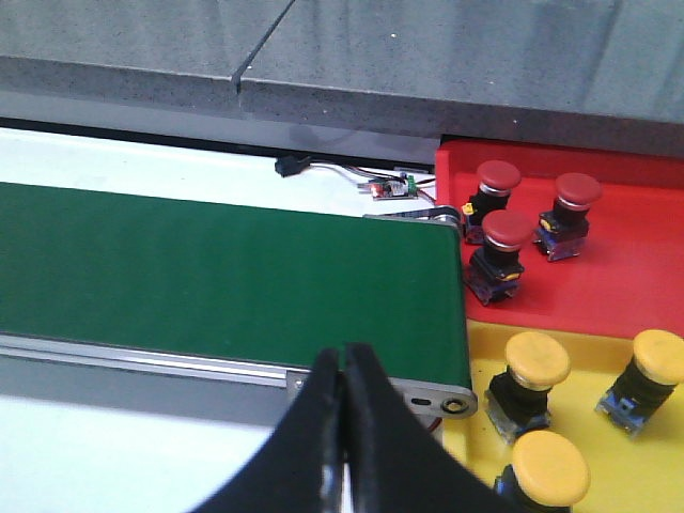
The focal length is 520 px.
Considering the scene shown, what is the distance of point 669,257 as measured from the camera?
0.49 meters

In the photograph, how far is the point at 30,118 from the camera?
25.22 inches

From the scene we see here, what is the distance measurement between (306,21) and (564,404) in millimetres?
538

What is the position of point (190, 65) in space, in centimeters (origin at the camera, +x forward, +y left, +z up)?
(56.5, 15.8, 19.0)

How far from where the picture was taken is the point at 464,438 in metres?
0.33

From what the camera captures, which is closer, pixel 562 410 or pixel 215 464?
pixel 215 464

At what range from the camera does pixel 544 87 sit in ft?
1.82

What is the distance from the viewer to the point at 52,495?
1.066 feet

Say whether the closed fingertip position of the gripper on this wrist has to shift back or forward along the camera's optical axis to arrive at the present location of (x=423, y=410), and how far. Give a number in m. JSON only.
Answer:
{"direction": "forward", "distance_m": 0.202}

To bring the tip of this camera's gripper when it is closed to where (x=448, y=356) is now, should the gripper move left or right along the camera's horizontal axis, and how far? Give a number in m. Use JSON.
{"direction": "right", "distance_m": 0.064}

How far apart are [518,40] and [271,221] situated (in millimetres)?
433

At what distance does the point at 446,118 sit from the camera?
54.1 cm

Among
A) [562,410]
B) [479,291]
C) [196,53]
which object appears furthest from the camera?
[196,53]

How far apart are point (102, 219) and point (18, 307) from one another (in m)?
0.09

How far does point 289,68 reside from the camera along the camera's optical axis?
0.57 m

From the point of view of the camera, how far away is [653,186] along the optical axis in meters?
0.56

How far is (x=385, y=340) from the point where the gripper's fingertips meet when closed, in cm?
21.9

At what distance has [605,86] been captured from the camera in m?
0.56

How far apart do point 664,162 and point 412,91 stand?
0.876 feet

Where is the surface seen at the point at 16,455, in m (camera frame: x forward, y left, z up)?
(0.343, 0.209, -0.137)

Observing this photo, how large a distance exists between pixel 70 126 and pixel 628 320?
0.63m

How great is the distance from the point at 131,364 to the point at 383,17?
1.835 ft

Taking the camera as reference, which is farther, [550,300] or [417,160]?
[417,160]

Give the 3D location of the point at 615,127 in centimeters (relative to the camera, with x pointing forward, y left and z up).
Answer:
(51.9, -27.0, 11.4)

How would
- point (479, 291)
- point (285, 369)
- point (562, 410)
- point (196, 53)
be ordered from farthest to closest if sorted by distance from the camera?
point (196, 53) → point (479, 291) → point (562, 410) → point (285, 369)

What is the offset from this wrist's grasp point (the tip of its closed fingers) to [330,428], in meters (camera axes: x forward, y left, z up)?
(-0.034, 0.004, 0.003)

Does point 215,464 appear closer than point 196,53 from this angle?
Yes
